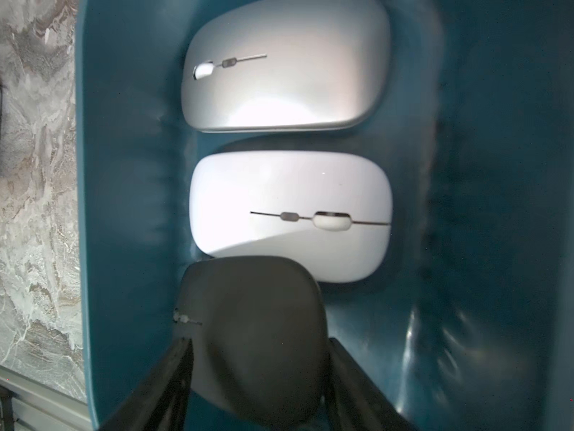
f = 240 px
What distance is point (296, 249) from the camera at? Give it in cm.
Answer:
11.4
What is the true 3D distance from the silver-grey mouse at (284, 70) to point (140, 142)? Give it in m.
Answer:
0.084
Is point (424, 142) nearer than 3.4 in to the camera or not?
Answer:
No
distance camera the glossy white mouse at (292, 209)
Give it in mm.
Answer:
112
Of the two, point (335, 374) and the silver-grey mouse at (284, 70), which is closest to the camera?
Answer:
point (335, 374)
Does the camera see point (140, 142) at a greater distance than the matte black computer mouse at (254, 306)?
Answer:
Yes
